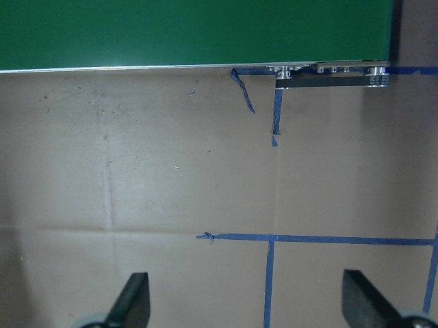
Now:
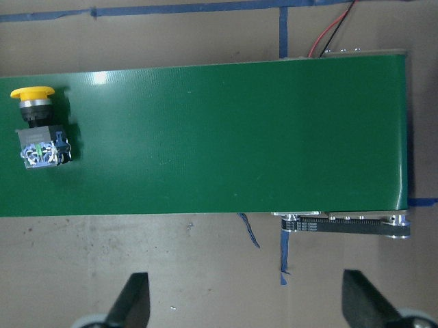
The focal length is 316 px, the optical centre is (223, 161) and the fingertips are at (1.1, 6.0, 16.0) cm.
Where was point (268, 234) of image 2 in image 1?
[263, 99]
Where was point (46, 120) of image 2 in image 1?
out of view
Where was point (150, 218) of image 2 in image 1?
[155, 86]
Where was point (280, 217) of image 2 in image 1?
[275, 78]
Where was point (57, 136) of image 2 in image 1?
out of view
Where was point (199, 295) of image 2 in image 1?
[200, 156]
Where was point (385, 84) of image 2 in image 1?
out of view
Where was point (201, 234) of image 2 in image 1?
[202, 100]
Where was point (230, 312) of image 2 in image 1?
[227, 170]
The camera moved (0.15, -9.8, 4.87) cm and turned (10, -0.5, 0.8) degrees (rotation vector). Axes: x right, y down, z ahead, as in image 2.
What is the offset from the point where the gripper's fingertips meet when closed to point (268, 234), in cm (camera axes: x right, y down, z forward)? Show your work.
In image 1: (263, 99)
Lens distortion: small
Corrected for the turn = (263, 99) rotated by (-10, 0.5, -0.8) degrees = (265, 154)
Parallax in y = 154 − 234 = -80 px
Pixels from centre = 154 − 161 = -7 px
Depth = (focal length × move down − pixels from centre × move ahead) / parallax = (316 × (-9.8) − (-7) × 4.87) / (-80) = (-3096.8 − (-34.09)) / (-80) = -3062.71 / (-80) = 38.3 cm
Right of the camera = (x − centre x) × depth / focal length = (268 − 223) × 38.3 / 316 = 5.5 cm
Down from the camera = (y − centre y) × depth / focal length = (234 − 161) × 38.3 / 316 = 8.8 cm
From the fingertips = (right, down, depth) − fingertips = (5.5, 8.8, 38.3) − (1.1, 6.0, 16.0) = (4.4, 2.8, 22.3) cm
Between the fingers? no
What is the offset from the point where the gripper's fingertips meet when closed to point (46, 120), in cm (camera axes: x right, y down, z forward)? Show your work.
In image 1: out of view, so can't triangulate
Estimated depth ≈ 31.7 cm
Right of the camera = (x − centre x) × depth / focal length = (46 − 223) × 31.7 / 316 = -17.8 cm
Down from the camera = (y − centre y) × depth / focal length = (120 − 161) × 31.7 / 316 = -4.1 cm
From the fingertips = (right, down, depth) − fingertips = (-17.8, -4.1, 31.7) − (1.1, 6.0, 16.0) = (-18.9, -10.1, 15.7) cm
Between the fingers? no
